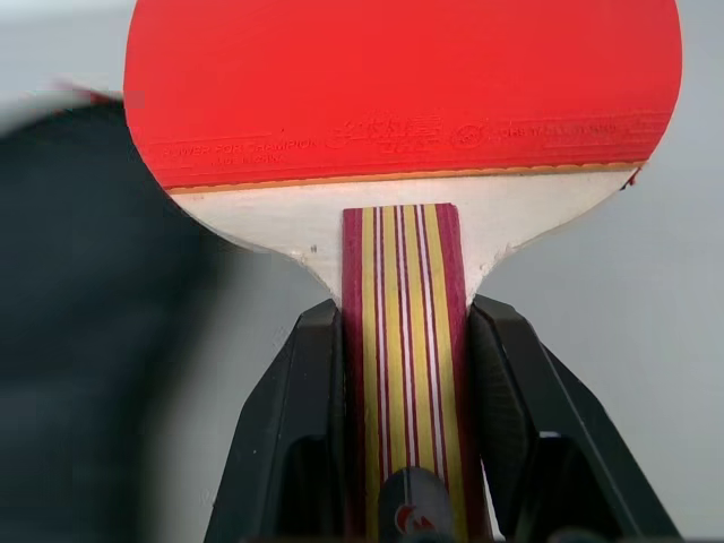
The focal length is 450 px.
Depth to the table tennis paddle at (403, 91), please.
10.4 cm, roughly.
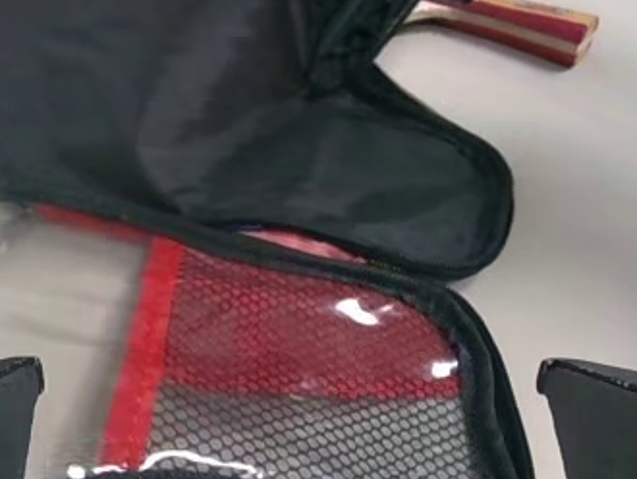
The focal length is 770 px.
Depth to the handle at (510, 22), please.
48.9 cm, roughly.
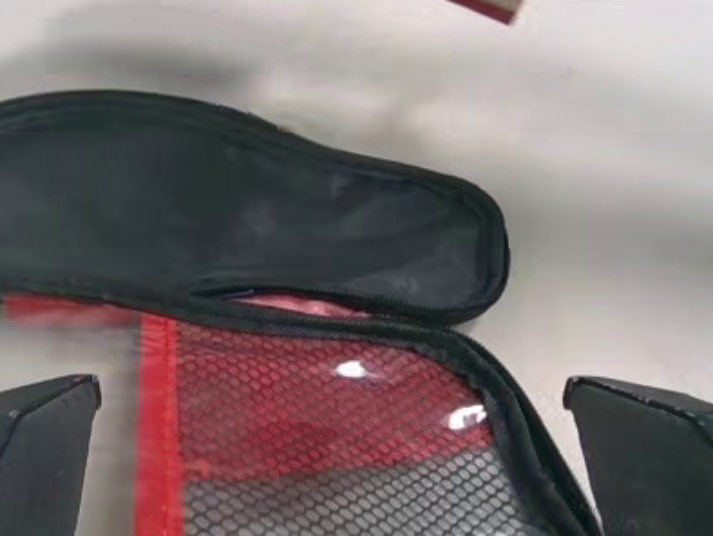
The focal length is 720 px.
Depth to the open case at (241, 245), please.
28.7 cm, roughly.
